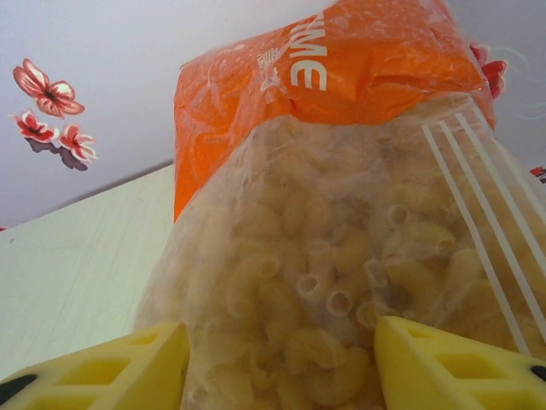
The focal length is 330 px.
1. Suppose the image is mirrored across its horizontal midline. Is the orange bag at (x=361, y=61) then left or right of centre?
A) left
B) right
B
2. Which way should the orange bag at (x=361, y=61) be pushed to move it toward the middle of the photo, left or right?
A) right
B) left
B
